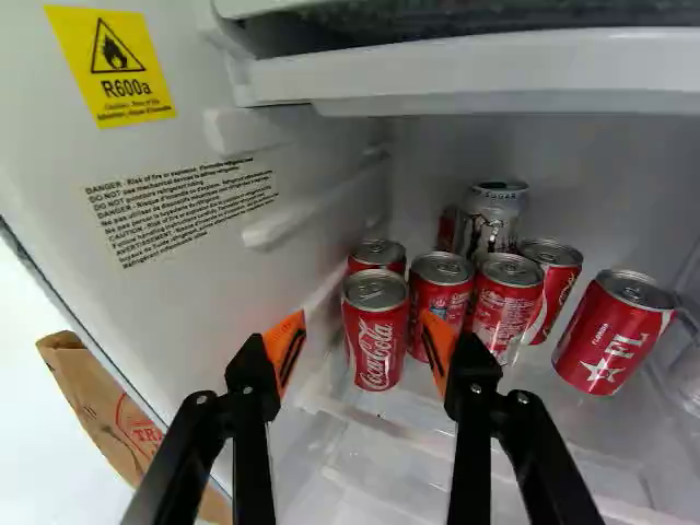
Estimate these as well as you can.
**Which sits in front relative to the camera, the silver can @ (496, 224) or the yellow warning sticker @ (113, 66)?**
The yellow warning sticker

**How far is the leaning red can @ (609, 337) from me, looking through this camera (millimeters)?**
Approximately 202 millimeters

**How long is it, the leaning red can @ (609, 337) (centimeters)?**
Approximately 11.1 centimeters

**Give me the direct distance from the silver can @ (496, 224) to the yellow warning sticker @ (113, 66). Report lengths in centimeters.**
Approximately 27.5 centimeters

